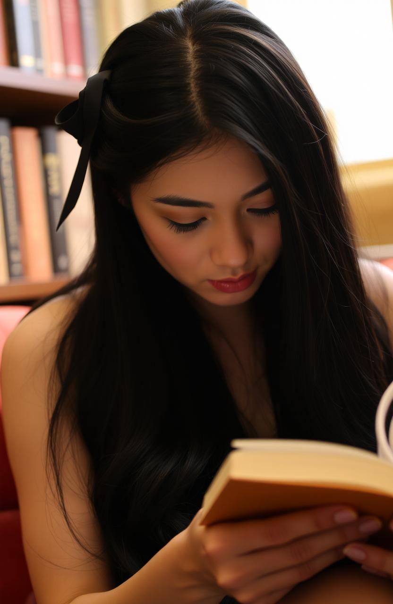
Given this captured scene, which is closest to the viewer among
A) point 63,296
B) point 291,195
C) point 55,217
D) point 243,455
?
point 243,455

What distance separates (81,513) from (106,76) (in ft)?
1.88

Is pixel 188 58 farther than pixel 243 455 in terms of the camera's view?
Yes

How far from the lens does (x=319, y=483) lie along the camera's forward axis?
15.1 inches

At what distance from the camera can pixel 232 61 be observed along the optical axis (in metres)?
0.71

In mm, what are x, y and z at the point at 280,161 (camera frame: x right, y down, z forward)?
(100, -166, 729)

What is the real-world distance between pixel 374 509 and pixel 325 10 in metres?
1.32

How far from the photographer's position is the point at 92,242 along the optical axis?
4.51 feet

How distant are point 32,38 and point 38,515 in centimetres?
97

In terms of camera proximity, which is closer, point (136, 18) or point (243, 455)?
point (243, 455)

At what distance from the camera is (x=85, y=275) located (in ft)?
3.29

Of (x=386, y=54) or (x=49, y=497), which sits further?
(x=386, y=54)

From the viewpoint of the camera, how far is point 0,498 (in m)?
0.94

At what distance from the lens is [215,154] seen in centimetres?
71

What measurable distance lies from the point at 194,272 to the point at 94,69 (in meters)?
0.82

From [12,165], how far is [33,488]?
74 centimetres

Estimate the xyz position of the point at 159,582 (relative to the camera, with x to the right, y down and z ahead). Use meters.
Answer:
(-0.04, 0.27, 0.59)

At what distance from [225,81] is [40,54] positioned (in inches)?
30.1

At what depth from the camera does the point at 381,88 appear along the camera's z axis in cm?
142

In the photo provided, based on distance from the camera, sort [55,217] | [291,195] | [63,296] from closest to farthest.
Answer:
[291,195], [63,296], [55,217]

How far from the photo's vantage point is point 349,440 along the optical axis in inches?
33.4

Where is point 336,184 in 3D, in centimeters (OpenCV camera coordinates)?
(18, -16, 82)

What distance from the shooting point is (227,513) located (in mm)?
463
